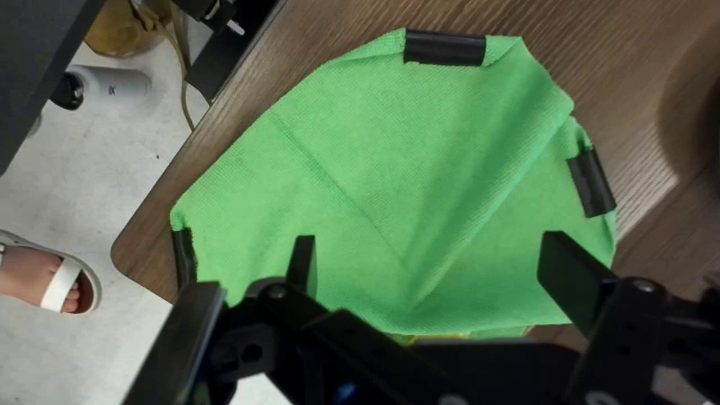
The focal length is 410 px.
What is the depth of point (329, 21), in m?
0.241
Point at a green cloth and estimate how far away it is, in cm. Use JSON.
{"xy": [398, 162], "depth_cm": 26.1}
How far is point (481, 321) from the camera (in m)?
0.264
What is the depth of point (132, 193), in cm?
90.6
